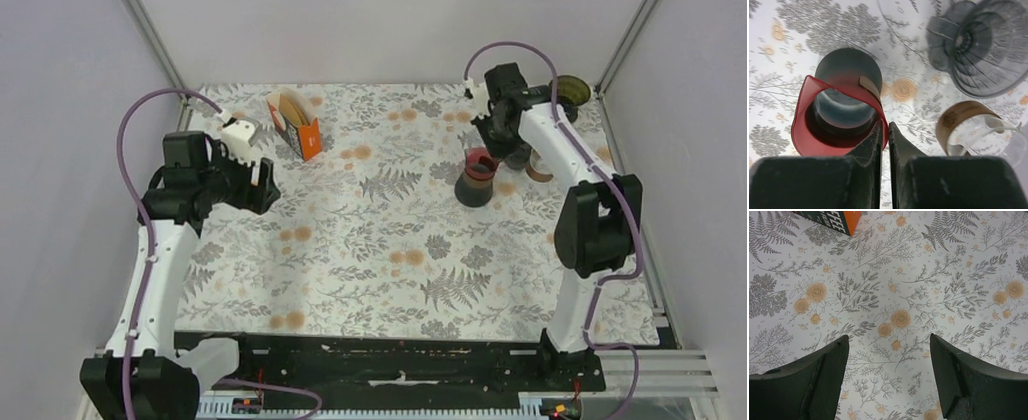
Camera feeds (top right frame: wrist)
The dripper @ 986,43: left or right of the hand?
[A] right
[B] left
A
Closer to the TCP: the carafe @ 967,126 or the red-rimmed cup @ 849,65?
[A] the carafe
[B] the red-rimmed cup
A
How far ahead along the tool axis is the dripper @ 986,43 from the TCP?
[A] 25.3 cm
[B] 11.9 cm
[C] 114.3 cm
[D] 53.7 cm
B
